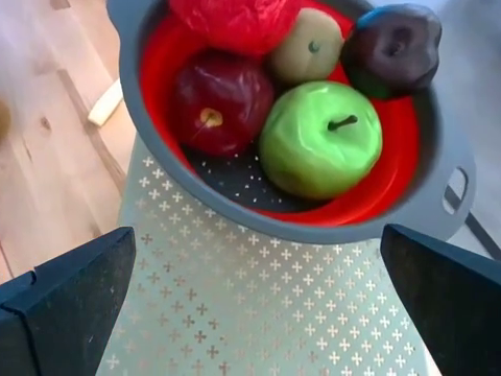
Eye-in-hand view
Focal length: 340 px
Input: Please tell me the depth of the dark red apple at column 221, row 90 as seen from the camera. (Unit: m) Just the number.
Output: 0.192
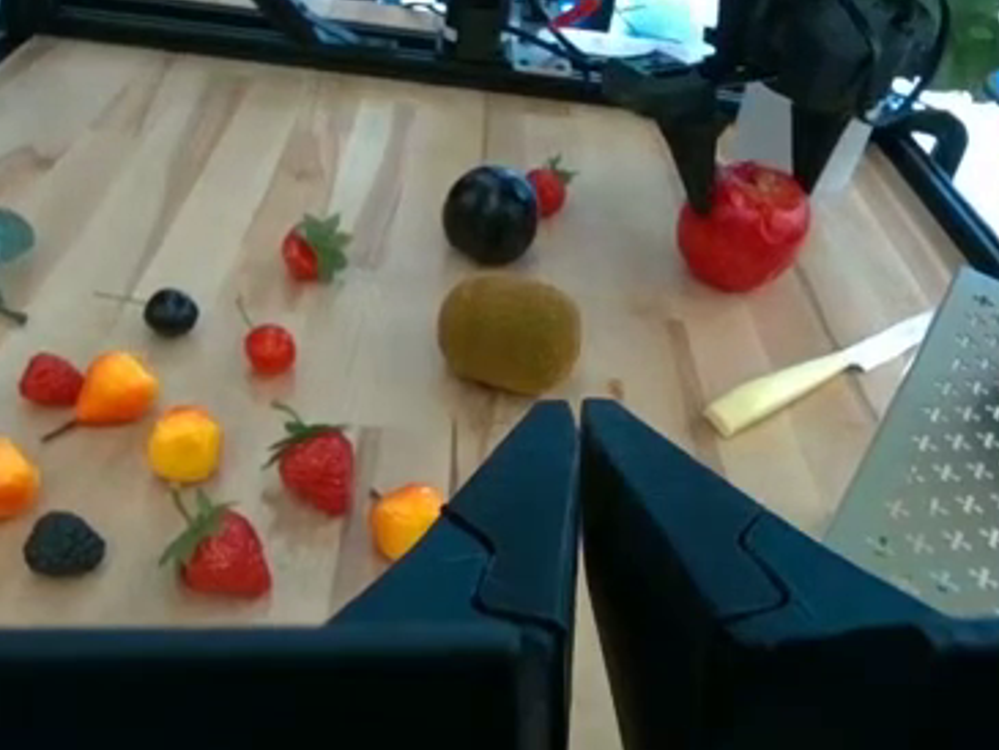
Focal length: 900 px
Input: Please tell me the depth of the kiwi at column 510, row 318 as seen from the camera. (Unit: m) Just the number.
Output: 0.432
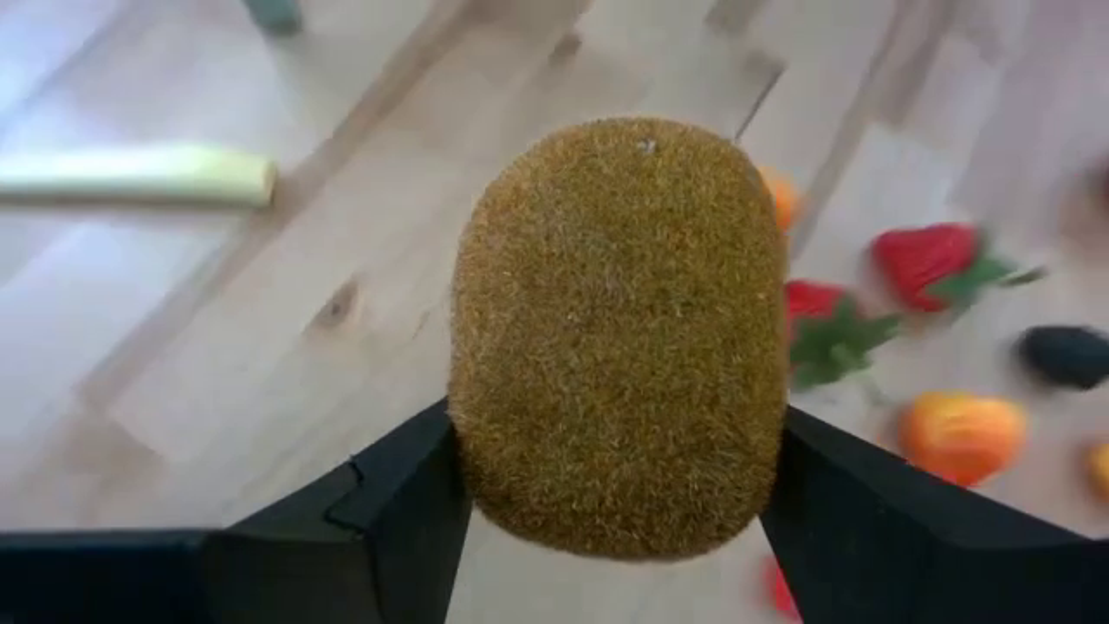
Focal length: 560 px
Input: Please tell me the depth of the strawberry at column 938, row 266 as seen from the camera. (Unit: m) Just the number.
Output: 0.194
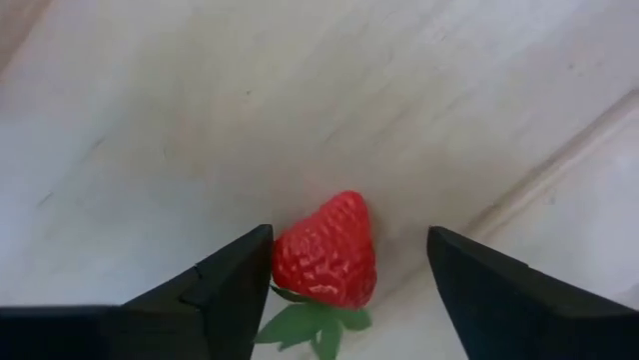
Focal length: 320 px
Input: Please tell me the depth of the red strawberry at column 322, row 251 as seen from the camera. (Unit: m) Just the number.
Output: 0.090
